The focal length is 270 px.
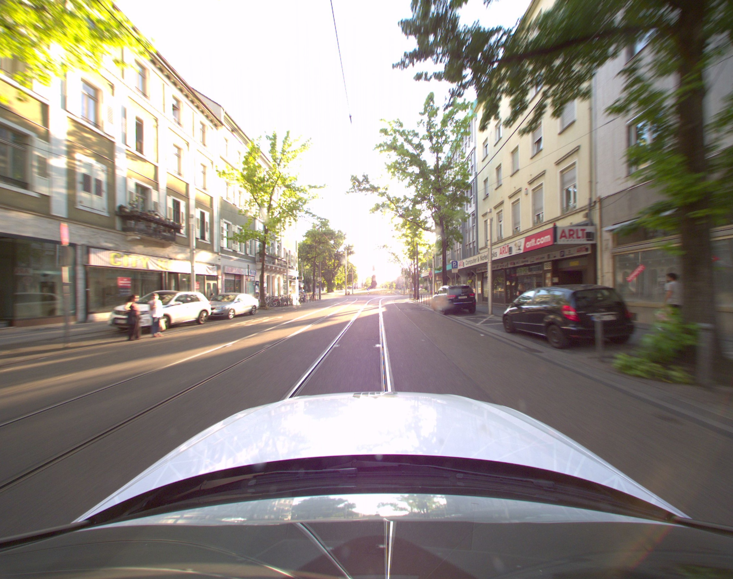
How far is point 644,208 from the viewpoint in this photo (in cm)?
532

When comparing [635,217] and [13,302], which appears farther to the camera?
[13,302]

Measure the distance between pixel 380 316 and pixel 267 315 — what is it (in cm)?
723

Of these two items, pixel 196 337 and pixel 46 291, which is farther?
pixel 46 291

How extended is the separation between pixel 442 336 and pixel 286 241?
3634 cm

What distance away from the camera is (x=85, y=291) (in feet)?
41.1

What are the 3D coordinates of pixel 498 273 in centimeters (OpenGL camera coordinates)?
(1168, 127, -2520)

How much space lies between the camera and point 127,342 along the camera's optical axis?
8.76 meters

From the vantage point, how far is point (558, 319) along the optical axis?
6998 millimetres

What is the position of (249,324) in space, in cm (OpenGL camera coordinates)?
(-566, -169, -1272)

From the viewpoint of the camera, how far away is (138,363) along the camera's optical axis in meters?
6.02

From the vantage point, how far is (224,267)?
79.1 ft

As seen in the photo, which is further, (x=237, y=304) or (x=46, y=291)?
(x=237, y=304)

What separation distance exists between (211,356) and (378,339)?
4.50 meters

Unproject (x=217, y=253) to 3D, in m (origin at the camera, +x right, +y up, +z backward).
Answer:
(-12.77, 2.81, -22.79)

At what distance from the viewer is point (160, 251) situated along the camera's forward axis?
16885 millimetres

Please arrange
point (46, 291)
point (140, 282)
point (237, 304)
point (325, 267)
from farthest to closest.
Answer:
1. point (325, 267)
2. point (140, 282)
3. point (237, 304)
4. point (46, 291)

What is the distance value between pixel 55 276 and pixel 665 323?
20.6m

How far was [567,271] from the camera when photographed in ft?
48.3

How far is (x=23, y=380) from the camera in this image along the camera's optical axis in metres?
4.99

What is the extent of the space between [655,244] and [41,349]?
14.8 meters

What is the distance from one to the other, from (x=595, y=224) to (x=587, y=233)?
1.79ft

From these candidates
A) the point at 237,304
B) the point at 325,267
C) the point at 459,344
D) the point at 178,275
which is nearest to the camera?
the point at 459,344
